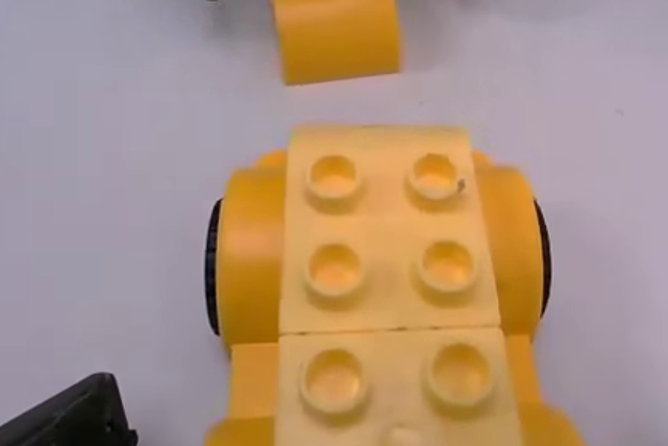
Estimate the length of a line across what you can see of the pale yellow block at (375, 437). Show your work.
Actual span ≈ 3.1 cm
Opposite edges: (275, 437), (520, 437)
Span in the image = 520 - 275 = 245 px
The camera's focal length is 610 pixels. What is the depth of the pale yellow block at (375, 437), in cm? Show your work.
Depth = focal length * actual span / span in the image = 610 * 3.1 / 245 = 7.7 cm
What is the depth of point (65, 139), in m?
0.151
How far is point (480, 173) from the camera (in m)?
0.109
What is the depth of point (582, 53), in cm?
18.2
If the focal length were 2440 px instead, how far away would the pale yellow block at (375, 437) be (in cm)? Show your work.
Depth = focal length * actual span / span in the image = 2440 * 3.1 / 245 = 30.9 cm
